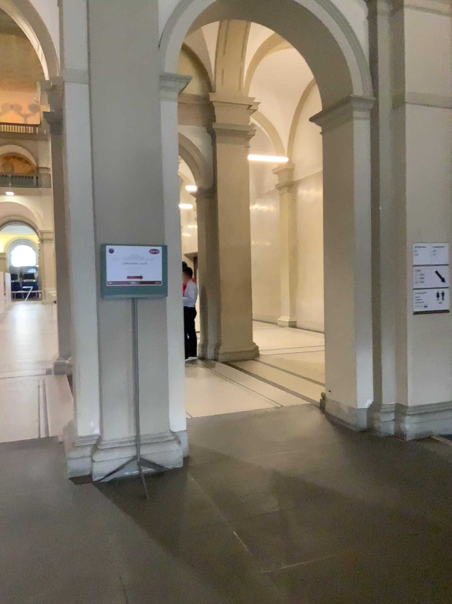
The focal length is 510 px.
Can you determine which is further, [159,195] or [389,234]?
[389,234]

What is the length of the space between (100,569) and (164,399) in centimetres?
165

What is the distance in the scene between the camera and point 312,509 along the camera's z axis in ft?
11.0

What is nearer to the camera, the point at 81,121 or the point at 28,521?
the point at 28,521

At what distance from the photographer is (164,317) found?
421 cm

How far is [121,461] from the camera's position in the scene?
4018 millimetres

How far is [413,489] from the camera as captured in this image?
11.9ft

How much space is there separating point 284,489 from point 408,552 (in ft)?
3.31

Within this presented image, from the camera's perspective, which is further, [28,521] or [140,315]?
[140,315]

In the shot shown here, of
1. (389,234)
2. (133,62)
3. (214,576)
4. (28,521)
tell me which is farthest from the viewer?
(389,234)

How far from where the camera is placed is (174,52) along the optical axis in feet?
13.9

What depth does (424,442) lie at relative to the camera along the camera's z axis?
459 cm

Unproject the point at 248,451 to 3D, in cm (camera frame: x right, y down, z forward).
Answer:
(19, 129, 442)

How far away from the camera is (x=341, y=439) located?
4.67 m

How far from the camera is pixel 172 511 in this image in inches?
133

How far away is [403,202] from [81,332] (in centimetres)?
313

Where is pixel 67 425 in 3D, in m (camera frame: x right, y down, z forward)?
(-1.49, 1.16, 4.81)

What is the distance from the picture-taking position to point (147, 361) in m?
4.18

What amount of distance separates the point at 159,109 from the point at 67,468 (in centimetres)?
297

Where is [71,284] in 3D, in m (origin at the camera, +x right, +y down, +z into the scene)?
(-1.29, -0.15, 4.26)

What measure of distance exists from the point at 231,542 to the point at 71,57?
3729 millimetres

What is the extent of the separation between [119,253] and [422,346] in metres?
2.98

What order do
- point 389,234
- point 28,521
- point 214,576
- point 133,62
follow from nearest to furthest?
point 214,576 → point 28,521 → point 133,62 → point 389,234
